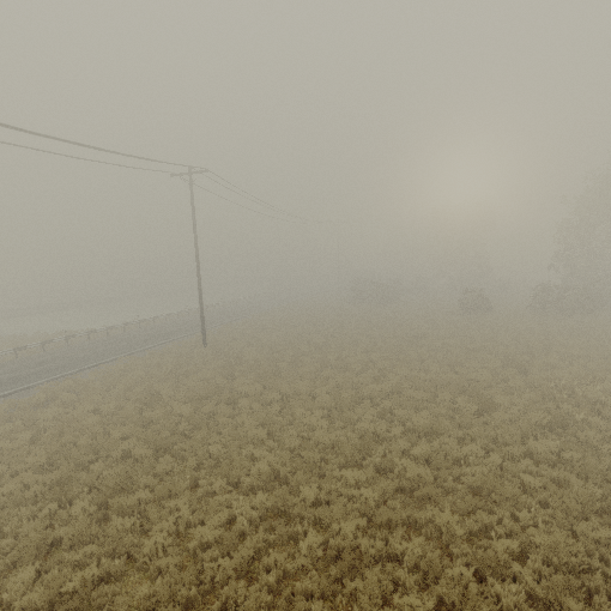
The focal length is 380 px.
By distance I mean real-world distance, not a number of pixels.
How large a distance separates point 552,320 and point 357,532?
98.2ft

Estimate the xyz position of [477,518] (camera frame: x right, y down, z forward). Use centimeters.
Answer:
(391, 486, 828)

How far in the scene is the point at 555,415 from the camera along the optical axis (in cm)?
1251

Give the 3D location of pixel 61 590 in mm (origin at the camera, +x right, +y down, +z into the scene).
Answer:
(-4355, 5114, 6568)

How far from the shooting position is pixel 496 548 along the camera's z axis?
22.9ft

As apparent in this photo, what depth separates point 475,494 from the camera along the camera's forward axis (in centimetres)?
943

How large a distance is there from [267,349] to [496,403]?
14951 mm

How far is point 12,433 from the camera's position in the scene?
1391cm

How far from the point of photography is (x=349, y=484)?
9.70 m

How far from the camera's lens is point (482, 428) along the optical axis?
12.1 meters

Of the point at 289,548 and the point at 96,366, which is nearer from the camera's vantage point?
the point at 289,548

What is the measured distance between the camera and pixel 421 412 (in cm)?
1406

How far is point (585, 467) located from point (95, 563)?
11785mm

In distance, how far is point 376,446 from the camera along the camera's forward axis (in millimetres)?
11406

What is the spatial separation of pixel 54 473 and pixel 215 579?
6459 mm

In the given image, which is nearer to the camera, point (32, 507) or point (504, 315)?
point (32, 507)

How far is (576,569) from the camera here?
22.1 ft

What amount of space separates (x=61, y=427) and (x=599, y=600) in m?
16.1

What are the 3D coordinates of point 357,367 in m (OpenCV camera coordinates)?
(2.75, 3.33, 19.85)

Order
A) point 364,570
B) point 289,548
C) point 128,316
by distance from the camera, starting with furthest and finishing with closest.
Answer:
point 128,316 > point 289,548 > point 364,570

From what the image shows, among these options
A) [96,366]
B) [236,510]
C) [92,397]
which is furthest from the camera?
[96,366]

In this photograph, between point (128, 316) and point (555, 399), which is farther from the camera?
point (128, 316)

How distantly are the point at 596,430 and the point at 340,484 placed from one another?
328 inches
